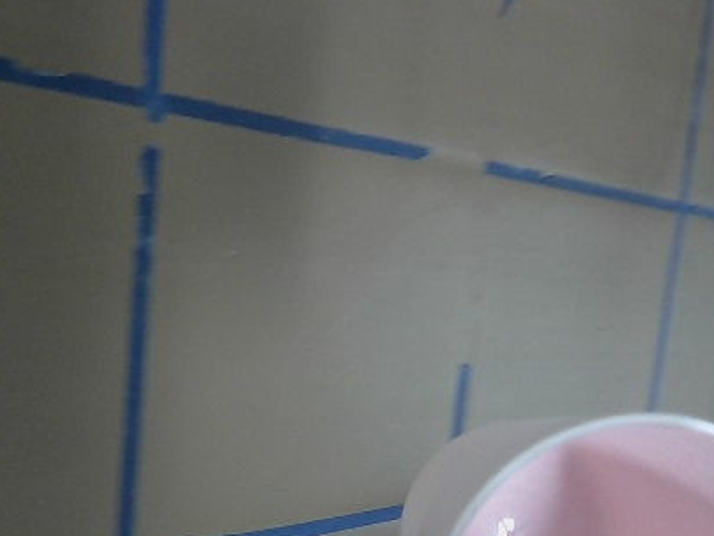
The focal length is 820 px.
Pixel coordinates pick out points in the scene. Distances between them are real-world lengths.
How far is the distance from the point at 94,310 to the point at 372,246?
0.576 feet

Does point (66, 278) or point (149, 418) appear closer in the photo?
point (66, 278)

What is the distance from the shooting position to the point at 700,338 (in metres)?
0.769

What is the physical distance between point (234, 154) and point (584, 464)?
11.03 inches

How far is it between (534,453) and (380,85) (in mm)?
379

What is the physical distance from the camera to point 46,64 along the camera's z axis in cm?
36.8

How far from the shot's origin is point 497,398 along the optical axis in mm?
596

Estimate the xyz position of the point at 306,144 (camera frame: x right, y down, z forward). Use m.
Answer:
(-0.028, -0.069, 0.461)

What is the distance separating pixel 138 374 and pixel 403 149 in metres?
0.209

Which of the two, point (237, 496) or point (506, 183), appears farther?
point (506, 183)

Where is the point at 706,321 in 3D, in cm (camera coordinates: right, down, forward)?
(32.6, 5.0, 76.8)

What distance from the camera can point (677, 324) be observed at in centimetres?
73.8

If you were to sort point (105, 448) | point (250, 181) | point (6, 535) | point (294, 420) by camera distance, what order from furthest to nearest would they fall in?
point (294, 420) > point (250, 181) > point (105, 448) > point (6, 535)

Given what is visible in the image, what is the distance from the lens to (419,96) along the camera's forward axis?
1.669ft

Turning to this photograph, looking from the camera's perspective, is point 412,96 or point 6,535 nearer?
point 6,535

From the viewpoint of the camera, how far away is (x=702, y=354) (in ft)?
2.534

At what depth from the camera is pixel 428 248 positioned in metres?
0.531

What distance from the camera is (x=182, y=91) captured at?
41.1cm

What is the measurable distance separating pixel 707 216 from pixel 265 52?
0.479 meters

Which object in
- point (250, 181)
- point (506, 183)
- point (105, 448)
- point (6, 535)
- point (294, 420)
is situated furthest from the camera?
point (506, 183)

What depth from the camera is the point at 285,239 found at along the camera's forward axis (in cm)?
46.1

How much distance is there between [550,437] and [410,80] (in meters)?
0.390

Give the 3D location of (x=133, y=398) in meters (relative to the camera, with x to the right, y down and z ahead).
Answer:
(-0.115, 0.067, 0.416)
